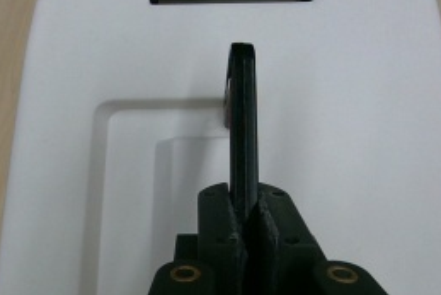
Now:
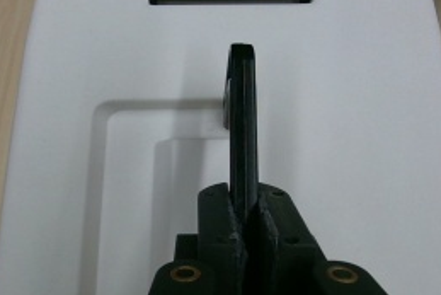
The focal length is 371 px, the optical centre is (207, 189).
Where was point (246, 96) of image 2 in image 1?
moved
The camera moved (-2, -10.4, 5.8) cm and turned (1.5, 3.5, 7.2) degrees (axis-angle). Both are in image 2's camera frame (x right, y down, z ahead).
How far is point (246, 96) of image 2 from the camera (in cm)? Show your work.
Match in image 1: it moved, so can't triangulate
Depth by eye ~ 11.6 cm
